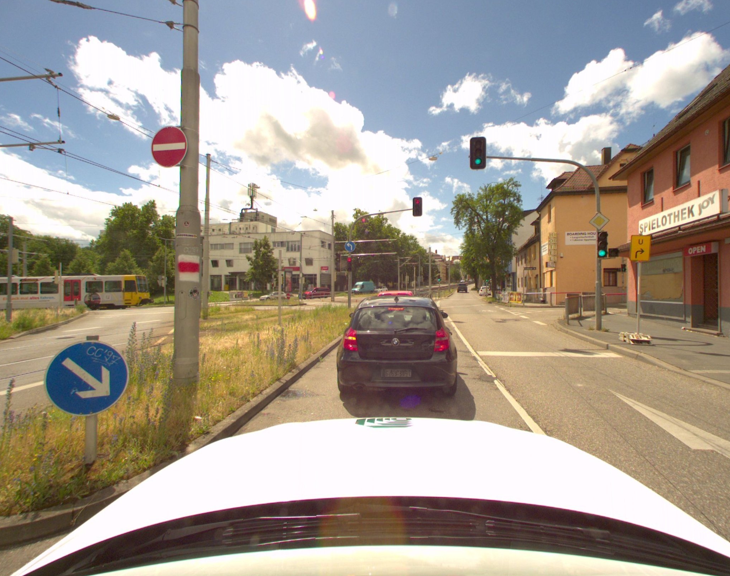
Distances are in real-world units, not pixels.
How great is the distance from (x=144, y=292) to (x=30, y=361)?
31.9 m

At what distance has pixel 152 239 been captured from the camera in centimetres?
6983

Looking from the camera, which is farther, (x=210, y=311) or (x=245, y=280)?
(x=245, y=280)

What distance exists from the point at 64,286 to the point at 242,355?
38730mm

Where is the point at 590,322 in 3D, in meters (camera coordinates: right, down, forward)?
(8.74, 1.31, 13.05)

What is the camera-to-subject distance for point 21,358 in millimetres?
8488

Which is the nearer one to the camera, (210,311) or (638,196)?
(638,196)

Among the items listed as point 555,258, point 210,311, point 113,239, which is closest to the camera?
point 210,311

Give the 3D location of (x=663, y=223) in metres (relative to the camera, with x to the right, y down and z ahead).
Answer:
(9.71, -2.06, 10.83)

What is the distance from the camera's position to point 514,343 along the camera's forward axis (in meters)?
9.28

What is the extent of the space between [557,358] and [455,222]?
32854mm

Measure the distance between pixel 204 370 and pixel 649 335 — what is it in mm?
11383

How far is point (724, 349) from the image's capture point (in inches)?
287

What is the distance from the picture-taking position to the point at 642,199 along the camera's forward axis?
13650 millimetres

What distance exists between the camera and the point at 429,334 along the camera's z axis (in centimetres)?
458

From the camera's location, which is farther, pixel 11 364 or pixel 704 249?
pixel 704 249

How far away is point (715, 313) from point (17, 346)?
20.8m

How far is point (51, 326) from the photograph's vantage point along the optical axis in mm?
15019

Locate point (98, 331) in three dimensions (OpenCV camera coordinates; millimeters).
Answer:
(-10318, 1678, 13842)

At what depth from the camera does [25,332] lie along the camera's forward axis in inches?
499

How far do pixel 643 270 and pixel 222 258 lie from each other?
248 ft

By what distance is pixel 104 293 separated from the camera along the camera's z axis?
35.3 metres

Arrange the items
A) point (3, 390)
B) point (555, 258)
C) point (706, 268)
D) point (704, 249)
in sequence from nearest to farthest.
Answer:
point (3, 390) → point (704, 249) → point (706, 268) → point (555, 258)
